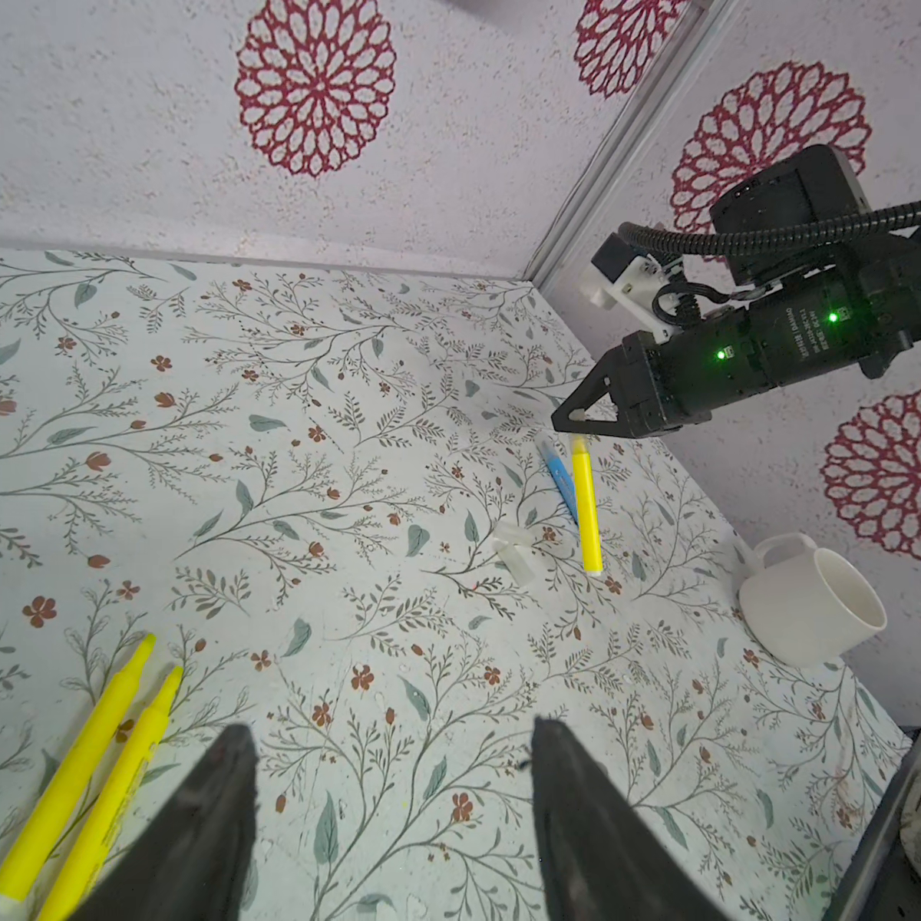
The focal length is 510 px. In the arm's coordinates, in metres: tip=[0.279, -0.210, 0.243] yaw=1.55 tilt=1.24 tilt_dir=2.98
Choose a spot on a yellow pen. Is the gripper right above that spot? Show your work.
Yellow pen: at (102, 823)
Where the gripper would land: (222, 879)
Gap right in the picture ~ -0.060 m
Gap up in the picture ~ 0.016 m
Picture right, in the arm's axes = (cos(yaw), sin(yaw)) = (cos(1.55), sin(1.55)) = (0.021, 1.000)
Picture up, in the arm's axes = (-sin(yaw), cos(yaw)) = (-1.000, 0.021)
Move = gap right * picture right + gap up * picture up = -0.060 * (0.021, 1.000) + 0.016 * (-1.000, 0.021) = (-0.017, -0.060) m
New position = tip + move = (0.279, -0.210) + (-0.017, -0.060) = (0.262, -0.270) m
Length of the move = sqrt((-0.017)**2 + (-0.060)**2) = 0.062 m
Lined up (within 0.02 m)? 0.062 >= 0.02, so no
